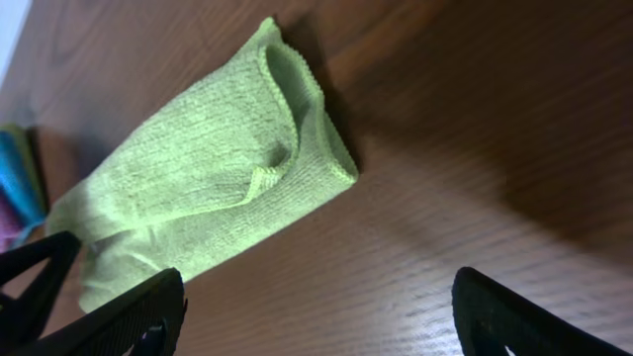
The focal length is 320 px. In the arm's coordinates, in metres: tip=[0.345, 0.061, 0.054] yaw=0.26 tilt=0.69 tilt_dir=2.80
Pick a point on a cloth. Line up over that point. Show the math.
Cloth: pixel (233, 162)
Where the gripper would land: (395, 244)
Gap right in the image: about -0.085 m
Gap up in the image: about 0.037 m
Image right, in the arm's axes = (cos(yaw), sin(yaw)) = (cos(0.26), sin(0.26)) = (0.966, 0.257)
Image up, in the arm's axes = (-sin(yaw), cos(yaw)) = (-0.257, 0.966)
Move = gap right * image right + gap up * image up = -0.085 * (0.966, 0.257) + 0.037 * (-0.257, 0.966) = (-0.092, 0.014) m
Target = tip + move = (0.345, 0.061) + (-0.092, 0.014) = (0.253, 0.075) m
Distance to move = sqrt((-0.092)^2 + 0.014^2) = 0.093 m
Already lined up (within 0.02 m)? 0.093 >= 0.02, so no
